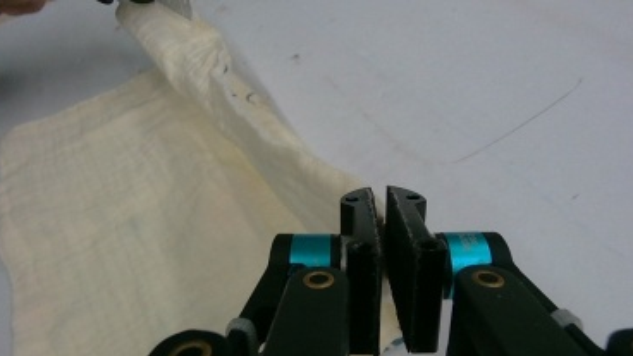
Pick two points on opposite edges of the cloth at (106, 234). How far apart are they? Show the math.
Real size ≈ 18.3 cm
Edge pixels: (12, 325), (255, 93)
Size in pixels = √((255 - 12)² + (325 - 93)²) = 336 px
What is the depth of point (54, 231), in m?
0.232
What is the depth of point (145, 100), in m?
0.298
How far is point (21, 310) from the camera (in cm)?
20.3
